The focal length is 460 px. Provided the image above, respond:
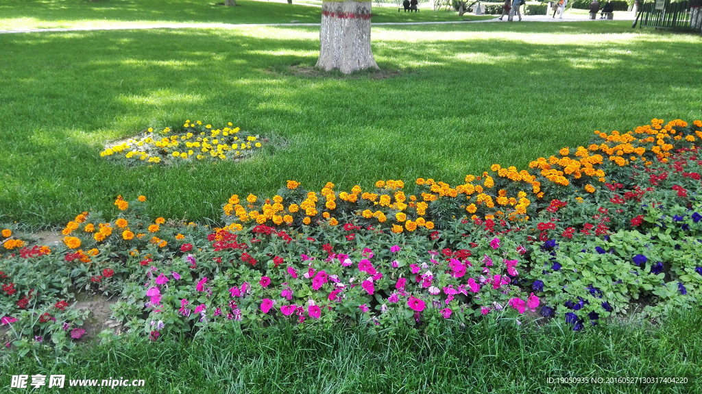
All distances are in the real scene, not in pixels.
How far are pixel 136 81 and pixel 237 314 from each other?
666 centimetres

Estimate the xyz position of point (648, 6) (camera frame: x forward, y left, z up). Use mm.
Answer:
(21156, -13770, 8830)

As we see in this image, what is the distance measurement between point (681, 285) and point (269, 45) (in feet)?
38.3

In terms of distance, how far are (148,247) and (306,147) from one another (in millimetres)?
2405

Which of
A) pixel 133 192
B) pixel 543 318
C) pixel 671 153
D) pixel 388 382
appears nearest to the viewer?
pixel 388 382

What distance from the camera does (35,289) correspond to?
8.55 ft

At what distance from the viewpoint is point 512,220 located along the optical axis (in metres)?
3.38

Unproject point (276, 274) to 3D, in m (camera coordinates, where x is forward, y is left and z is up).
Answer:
(2.79, 0.45, -0.47)

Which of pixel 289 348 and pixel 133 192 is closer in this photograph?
pixel 289 348

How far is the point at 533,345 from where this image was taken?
2.33m

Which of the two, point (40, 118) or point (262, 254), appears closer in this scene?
point (262, 254)

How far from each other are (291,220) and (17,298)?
162cm

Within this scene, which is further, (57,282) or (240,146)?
(240,146)

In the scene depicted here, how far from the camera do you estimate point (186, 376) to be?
2.12 meters

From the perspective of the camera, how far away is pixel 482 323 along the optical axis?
2400mm

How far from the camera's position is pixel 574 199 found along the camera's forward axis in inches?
144

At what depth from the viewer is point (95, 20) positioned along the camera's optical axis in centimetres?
1719

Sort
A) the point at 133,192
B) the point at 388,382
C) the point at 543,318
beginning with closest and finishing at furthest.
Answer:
1. the point at 388,382
2. the point at 543,318
3. the point at 133,192

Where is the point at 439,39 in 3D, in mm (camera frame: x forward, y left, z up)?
(15844, -3081, 5471)

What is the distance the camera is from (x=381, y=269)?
2752 millimetres

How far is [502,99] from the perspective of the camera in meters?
7.23

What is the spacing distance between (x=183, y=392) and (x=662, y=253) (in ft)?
9.85

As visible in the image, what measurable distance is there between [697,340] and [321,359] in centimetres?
188
